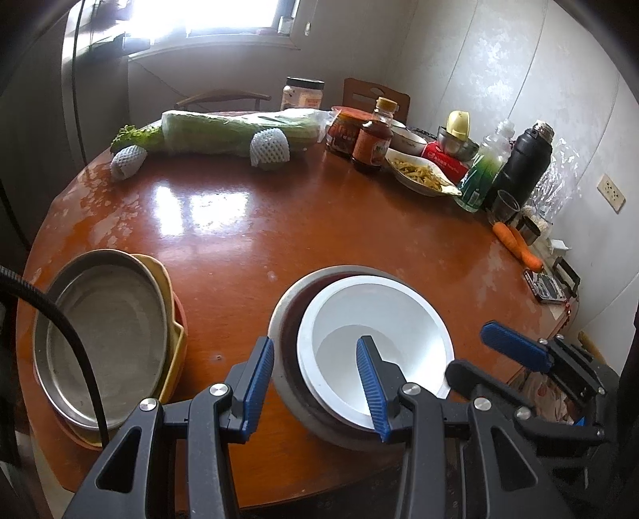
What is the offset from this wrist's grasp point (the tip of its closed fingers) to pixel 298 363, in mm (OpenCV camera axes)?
(-11, 15, 8)

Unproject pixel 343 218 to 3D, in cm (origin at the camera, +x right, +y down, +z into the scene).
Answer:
(3.5, -8.2, 32.6)

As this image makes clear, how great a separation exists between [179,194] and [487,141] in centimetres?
56.3

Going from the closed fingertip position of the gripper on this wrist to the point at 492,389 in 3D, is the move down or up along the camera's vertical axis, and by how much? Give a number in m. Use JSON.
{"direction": "down", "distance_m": 0.017}

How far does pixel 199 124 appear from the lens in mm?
306

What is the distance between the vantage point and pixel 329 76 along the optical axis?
105.4 cm

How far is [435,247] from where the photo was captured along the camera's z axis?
0.34 metres

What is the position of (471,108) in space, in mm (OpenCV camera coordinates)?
(708, -781, 753)

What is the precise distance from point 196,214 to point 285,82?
1.25m

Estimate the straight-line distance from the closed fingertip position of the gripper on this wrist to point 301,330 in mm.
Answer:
16

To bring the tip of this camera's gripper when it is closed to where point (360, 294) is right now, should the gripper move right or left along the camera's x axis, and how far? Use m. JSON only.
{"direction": "right", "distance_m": 0.030}

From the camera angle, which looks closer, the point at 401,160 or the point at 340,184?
the point at 340,184

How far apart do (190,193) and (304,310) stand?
0.837 ft

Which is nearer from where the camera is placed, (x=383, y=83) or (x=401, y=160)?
(x=401, y=160)

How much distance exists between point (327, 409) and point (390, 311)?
8.1 centimetres

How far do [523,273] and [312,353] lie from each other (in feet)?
1.60

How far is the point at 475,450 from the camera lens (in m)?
0.05

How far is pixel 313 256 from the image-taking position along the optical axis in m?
0.27

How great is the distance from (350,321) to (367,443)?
88 millimetres

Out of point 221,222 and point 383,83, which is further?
point 383,83

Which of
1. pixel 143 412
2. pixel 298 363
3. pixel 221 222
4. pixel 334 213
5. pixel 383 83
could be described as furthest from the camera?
pixel 383 83

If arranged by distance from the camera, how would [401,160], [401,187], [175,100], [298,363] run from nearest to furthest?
1. [298,363]
2. [401,187]
3. [401,160]
4. [175,100]

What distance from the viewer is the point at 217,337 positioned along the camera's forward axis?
0.19 m

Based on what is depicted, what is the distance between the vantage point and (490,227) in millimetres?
445

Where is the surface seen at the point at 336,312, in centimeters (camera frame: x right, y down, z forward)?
(1.4, 2.4, 16.9)

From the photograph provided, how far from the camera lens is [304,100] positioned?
46.7cm

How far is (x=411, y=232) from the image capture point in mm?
342
